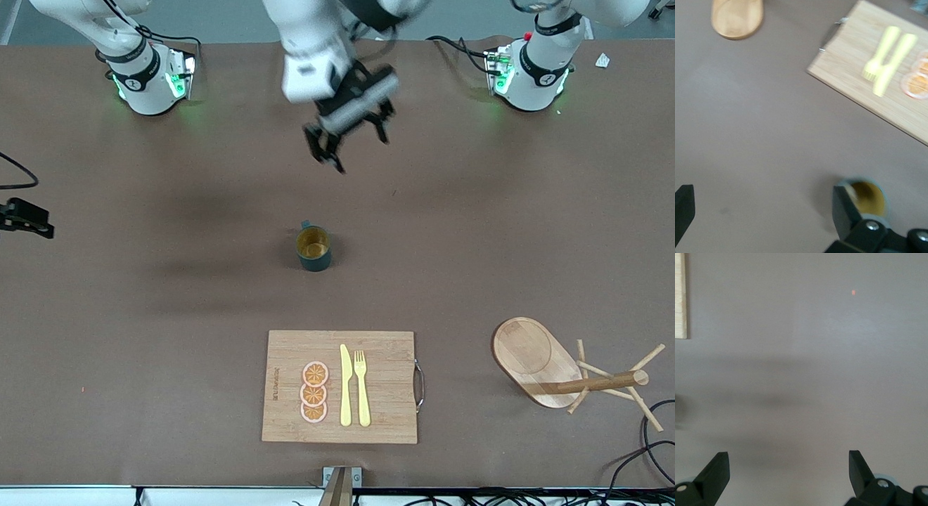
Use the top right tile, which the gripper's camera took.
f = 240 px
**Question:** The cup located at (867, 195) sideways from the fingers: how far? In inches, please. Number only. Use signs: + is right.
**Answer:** 7.3

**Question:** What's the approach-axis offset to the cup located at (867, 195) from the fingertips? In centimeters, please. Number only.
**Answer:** 28.6

